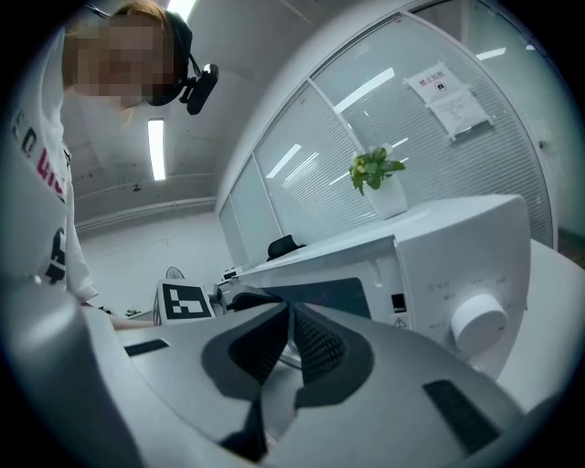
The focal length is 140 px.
Operator: Looking at this photo, is point (420, 251) farther from the camera than point (194, 148)?
(a) Yes
(b) No
Robot: (b)
Operator: Looking at this photo, is point (215, 156) farther from the camera than point (337, 159)?
(a) Yes
(b) No
Robot: (a)
Operator: Looking at this photo, is point (216, 259) farther from the camera than point (291, 111)?
(a) Yes
(b) No
Robot: (a)
Operator: Roughly how far is point (275, 200) from point (291, 111) in the actual scene?
(a) 3.2 feet
(b) 0.8 feet
(c) 1.6 feet
Robot: (a)
Operator: Tell me the distance from the viewpoint to point (275, 200).
(a) 10.0 feet
(b) 40.3 feet
(c) 20.1 feet
(d) 5.0 feet
Robot: (d)
